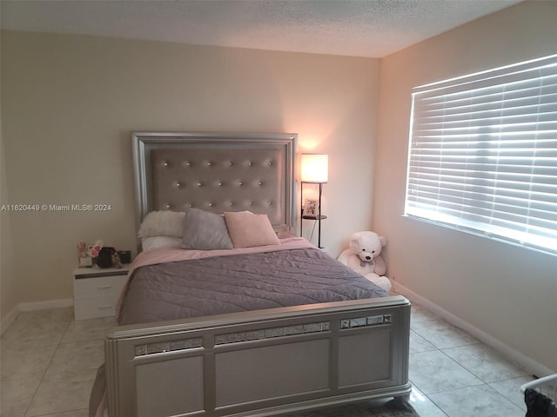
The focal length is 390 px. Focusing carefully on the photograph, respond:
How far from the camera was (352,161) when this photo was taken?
414cm

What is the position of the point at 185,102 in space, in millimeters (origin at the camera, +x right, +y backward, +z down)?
(-856, -3559, -984)

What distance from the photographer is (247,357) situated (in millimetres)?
1919

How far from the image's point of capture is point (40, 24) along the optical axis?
117 inches

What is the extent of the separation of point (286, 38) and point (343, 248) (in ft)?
7.30

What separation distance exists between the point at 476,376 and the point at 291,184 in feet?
7.31

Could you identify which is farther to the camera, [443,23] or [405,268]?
[405,268]

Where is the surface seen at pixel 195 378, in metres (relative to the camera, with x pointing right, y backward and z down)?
(-0.40, -1.85, 0.82)

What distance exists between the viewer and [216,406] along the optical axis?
1.89 meters

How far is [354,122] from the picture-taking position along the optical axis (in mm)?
4094

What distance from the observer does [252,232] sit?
10.5ft

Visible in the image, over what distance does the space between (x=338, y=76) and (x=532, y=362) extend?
116 inches

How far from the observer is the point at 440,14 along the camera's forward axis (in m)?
2.74

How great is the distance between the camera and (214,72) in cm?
359

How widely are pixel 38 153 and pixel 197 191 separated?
136 centimetres

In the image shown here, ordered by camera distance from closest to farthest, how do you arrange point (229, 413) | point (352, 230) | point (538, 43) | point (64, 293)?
point (229, 413), point (538, 43), point (64, 293), point (352, 230)

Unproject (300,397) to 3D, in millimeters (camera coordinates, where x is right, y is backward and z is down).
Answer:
(115, -1999, 982)

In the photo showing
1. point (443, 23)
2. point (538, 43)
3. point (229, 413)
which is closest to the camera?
point (229, 413)

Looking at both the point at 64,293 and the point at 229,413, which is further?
the point at 64,293

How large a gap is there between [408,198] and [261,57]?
197cm

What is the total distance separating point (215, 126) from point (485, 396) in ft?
9.74

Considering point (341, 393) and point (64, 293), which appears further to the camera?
point (64, 293)

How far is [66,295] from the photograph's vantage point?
3514 millimetres
